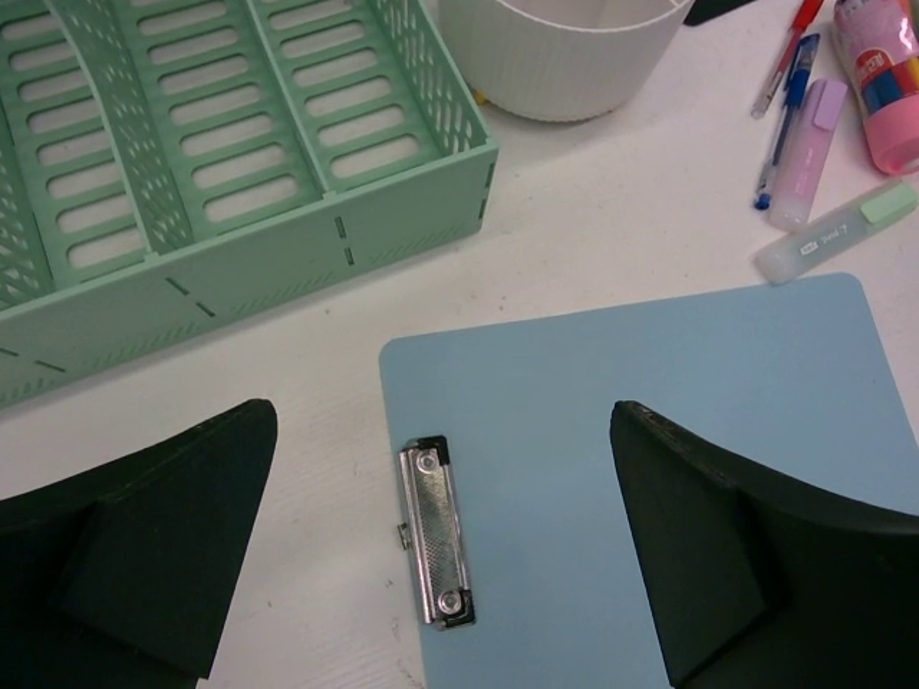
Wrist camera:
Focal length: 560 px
Prompt: To put the white divided cup near (553, 61) where the blue clipboard near (773, 372) is, should it go right or left in the photo?
Response: Right

Prompt: With respect to the picture, does the red pen near (780, 71) head down or up to reach the blue clipboard near (773, 372)?
Response: Down

Prompt: gripper needs to line up with the red pen near (780, 71). which way should it move sideways, left or right?
Response: Right

Prompt: To drag the white divided cup near (553, 61) across to the blue clipboard near (773, 372), does it go up or down in the image?
Response: Down

